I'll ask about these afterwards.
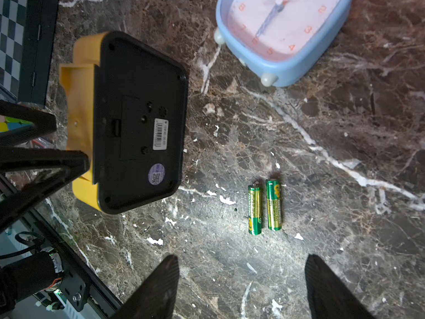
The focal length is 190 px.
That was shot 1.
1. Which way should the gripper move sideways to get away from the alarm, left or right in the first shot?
left
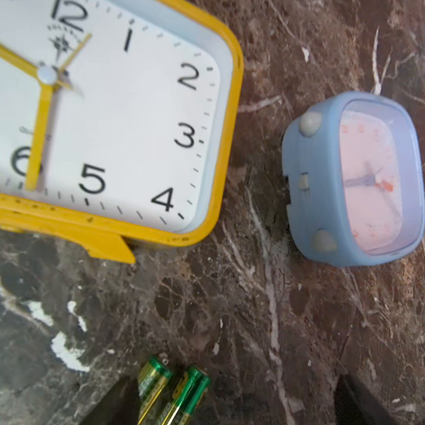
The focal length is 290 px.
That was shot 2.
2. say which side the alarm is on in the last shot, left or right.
left
